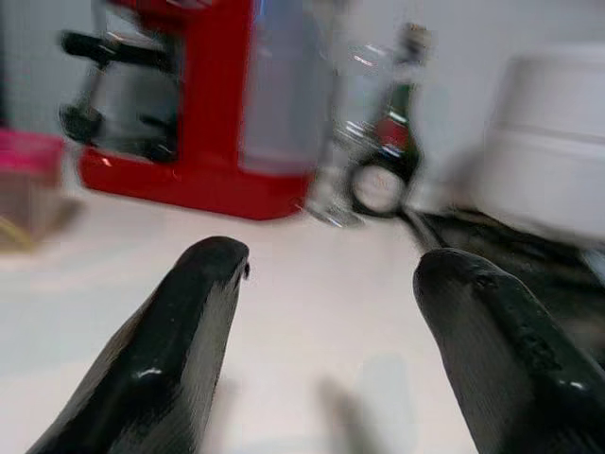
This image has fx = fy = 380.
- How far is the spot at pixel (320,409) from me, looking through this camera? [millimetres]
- Maybe 176 millimetres.
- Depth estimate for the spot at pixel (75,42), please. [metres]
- Roughly 0.476 metres.
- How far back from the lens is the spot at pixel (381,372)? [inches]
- Roughly 8.1 inches from the viewpoint.
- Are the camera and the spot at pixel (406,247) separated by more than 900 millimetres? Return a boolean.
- False
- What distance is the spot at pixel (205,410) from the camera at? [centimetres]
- 7.5 centimetres from the camera.
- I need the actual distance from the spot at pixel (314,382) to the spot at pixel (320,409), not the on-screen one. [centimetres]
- About 1.7 centimetres, straight-line.
